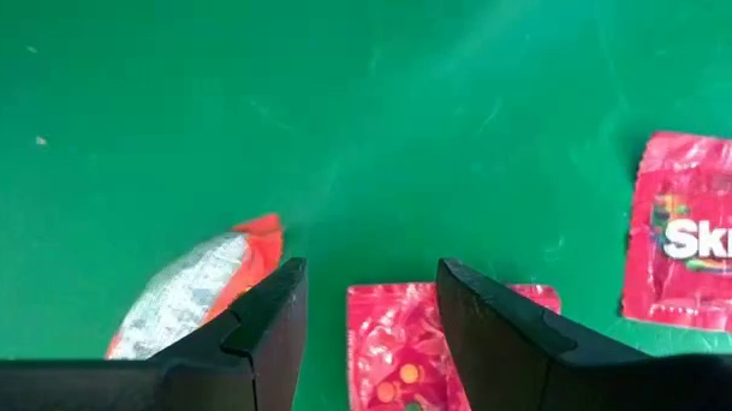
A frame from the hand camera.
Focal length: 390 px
the red packet at (x=677, y=293) relative to gripper:
right: 4.6 inches / down: 1.0 inches / forward: 1.3 inches
